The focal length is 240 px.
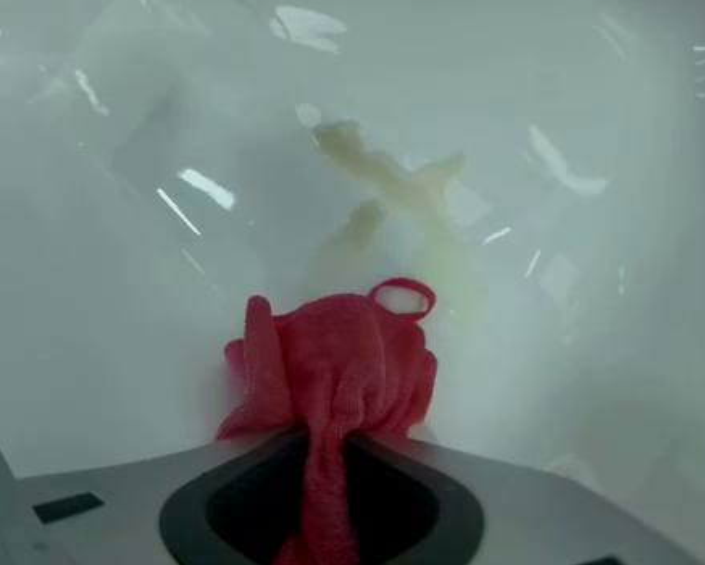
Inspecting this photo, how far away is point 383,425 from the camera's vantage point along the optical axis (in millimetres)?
101

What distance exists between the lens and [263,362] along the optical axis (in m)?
0.10

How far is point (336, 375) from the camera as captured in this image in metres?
0.10

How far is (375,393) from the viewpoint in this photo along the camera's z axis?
10.0cm

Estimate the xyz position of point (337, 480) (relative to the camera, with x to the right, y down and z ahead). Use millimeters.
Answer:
(-5, 85, 85)

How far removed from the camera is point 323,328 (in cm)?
10.8

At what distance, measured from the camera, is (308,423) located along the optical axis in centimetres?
9.1

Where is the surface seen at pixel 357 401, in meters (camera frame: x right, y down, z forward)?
(0.003, 0.050, 0.096)

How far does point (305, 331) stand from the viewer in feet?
0.35

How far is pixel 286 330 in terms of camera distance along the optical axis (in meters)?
0.11

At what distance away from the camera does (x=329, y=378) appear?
0.324 ft

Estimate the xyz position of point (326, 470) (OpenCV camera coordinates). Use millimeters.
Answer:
(-10, 80, 86)

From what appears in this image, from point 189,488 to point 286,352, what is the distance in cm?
6.6
